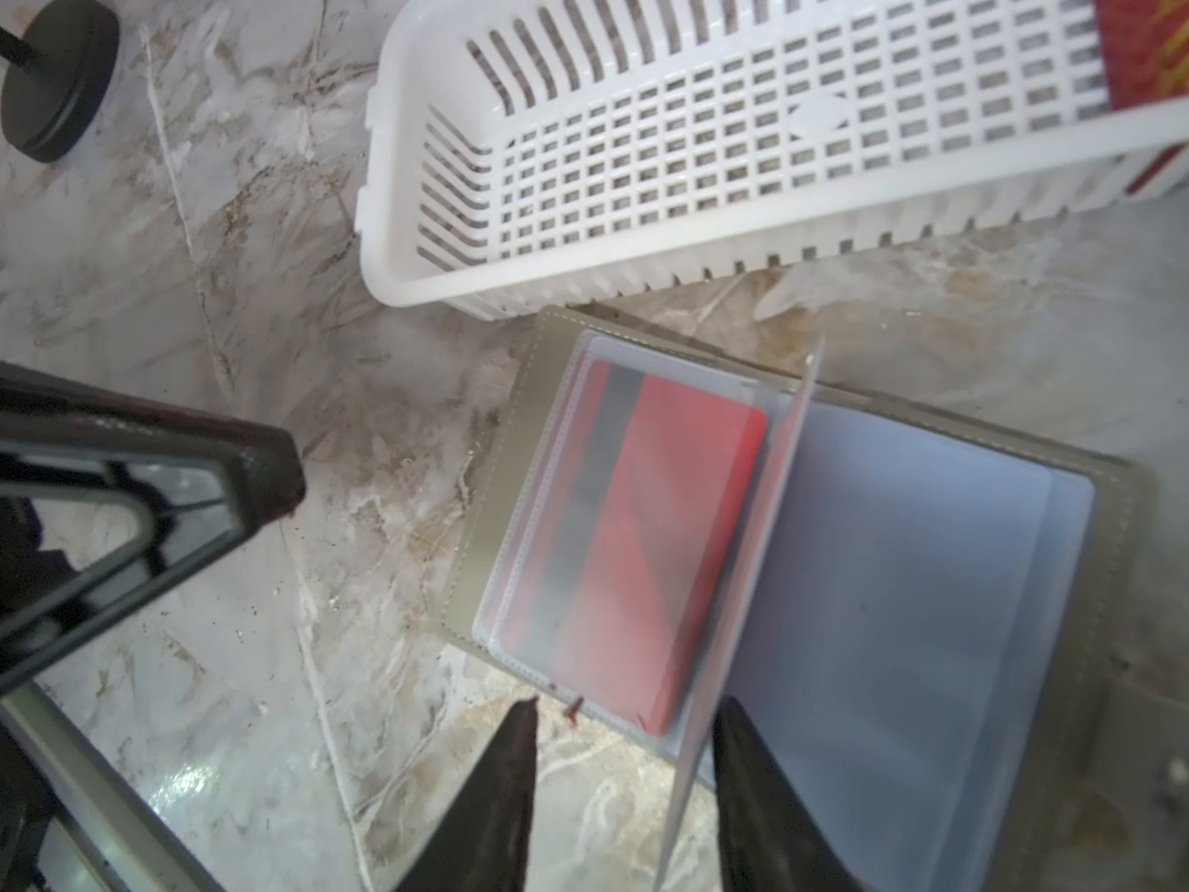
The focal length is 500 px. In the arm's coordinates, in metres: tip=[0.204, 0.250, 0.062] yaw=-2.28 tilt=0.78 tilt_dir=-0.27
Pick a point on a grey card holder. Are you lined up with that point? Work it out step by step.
Grey card holder: at (920, 682)
Where the gripper would land if lowered vertically: (687, 684)
Gap right in the picture ≈ 0.056 m
Gap up in the picture ≈ 0.003 m
Picture right, in the arm's axes = (cos(yaw), sin(yaw)) = (cos(-2.28), sin(-2.28)) = (-0.651, -0.759)
Picture up, in the arm's axes = (-sin(yaw), cos(yaw)) = (0.759, -0.651)
Move = gap right × picture right + gap up × picture up = 0.056 × (-0.651, -0.759) + 0.003 × (0.759, -0.651) = (-0.034, -0.044) m
New position = tip + move = (0.204, 0.250) + (-0.034, -0.044) = (0.170, 0.206) m
Distance to move = √((-0.034)² + (-0.044)²) = 0.056 m
Lined up (within 0.02 m)? 0.056 ≥ 0.02, so no
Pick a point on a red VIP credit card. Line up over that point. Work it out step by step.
Red VIP credit card: at (613, 596)
Where the gripper would land if lowered vertically: (687, 684)
Gap right in the picture ≈ -0.020 m
Gap up in the picture ≈ 0.020 m
Picture right, in the arm's axes = (cos(yaw), sin(yaw)) = (cos(-2.28), sin(-2.28)) = (-0.651, -0.759)
Picture up, in the arm's axes = (-sin(yaw), cos(yaw)) = (0.759, -0.651)
Move = gap right × picture right + gap up × picture up = -0.020 × (-0.651, -0.759) + 0.020 × (0.759, -0.651) = (0.028, 0.002) m
New position = tip + move = (0.204, 0.250) + (0.028, 0.002) = (0.232, 0.252) m
Distance to move = √(0.028² + 0.002²) = 0.028 m
Lined up already (within 0.02 m)? 0.028 ≥ 0.02, so no
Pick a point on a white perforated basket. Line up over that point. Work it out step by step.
White perforated basket: at (613, 146)
Where the gripper would land if lowered vertically: (687, 684)
Gap right in the picture ≈ -0.022 m
Gap up in the picture ≈ 0.161 m
Picture right, in the arm's axes = (cos(yaw), sin(yaw)) = (cos(-2.28), sin(-2.28)) = (-0.651, -0.759)
Picture up, in the arm's axes = (-sin(yaw), cos(yaw)) = (0.759, -0.651)
Move = gap right × picture right + gap up × picture up = -0.022 × (-0.651, -0.759) + 0.161 × (0.759, -0.651) = (0.137, -0.088) m
New position = tip + move = (0.204, 0.250) + (0.137, -0.088) = (0.341, 0.162) m
Distance to move = √(0.137² + (-0.088)²) = 0.163 m
Lined up already (within 0.02 m)? 0.163 ≥ 0.02, so no
